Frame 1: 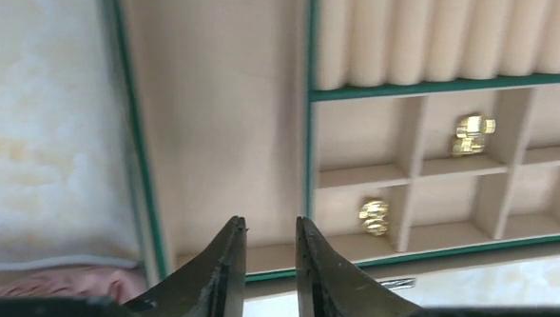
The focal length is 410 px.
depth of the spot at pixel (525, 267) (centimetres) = 29.1
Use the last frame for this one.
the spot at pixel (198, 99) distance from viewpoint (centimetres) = 17.2
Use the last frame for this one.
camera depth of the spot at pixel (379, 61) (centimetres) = 16.1
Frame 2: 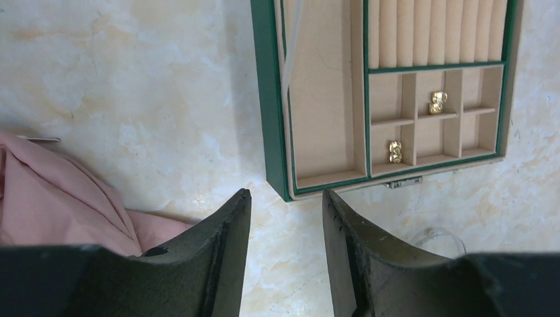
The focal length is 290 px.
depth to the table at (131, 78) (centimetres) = 22.8
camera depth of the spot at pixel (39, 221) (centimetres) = 20.0
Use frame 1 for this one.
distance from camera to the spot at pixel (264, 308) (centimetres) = 26.4
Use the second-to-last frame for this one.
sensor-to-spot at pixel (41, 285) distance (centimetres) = 20.8
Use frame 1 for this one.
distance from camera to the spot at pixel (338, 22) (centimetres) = 15.2
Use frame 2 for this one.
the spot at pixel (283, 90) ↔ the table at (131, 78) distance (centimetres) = 12.2
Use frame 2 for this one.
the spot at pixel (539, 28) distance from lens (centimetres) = 33.4
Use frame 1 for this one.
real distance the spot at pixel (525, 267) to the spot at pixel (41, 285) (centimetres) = 31.1
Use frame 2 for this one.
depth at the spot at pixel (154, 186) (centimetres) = 25.0
